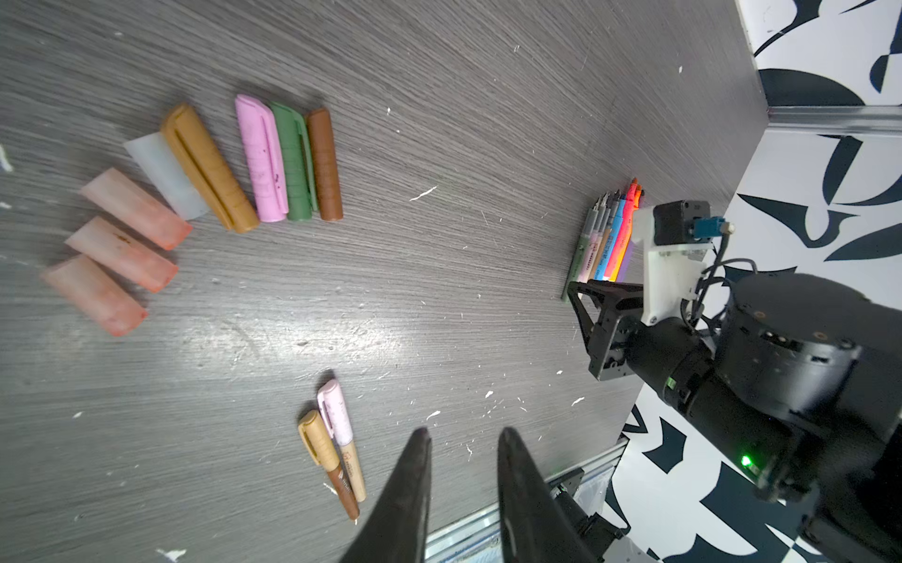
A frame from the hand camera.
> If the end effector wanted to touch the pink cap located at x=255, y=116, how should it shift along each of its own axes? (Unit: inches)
left by 4.0 in, up by 3.2 in, forward by 4.2 in
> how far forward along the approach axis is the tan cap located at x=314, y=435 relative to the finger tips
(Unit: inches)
3.8 in
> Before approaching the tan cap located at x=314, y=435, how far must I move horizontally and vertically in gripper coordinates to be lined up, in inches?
left by 4.3 in, down by 4.8 in
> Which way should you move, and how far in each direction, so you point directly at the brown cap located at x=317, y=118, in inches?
left by 3.0 in, up by 3.2 in
